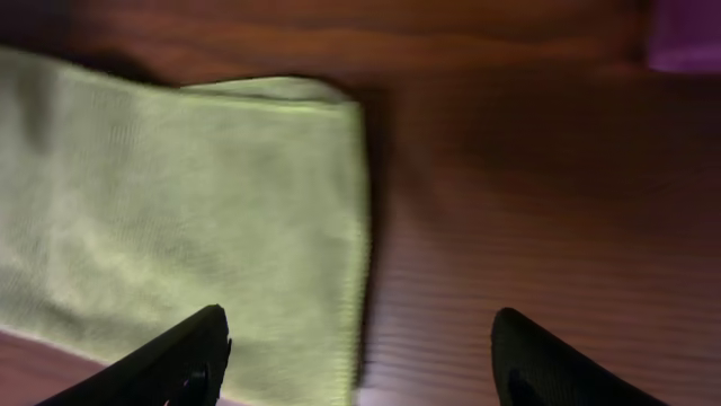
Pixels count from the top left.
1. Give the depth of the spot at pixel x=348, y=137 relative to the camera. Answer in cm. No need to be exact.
17 centimetres
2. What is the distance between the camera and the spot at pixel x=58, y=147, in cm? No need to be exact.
20 centimetres
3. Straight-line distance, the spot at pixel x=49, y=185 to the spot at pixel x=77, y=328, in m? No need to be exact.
0.08 metres
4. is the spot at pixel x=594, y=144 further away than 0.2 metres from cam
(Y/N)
N
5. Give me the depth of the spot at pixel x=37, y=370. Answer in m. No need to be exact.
0.21 metres
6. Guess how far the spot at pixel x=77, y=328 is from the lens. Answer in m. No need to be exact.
0.21 metres
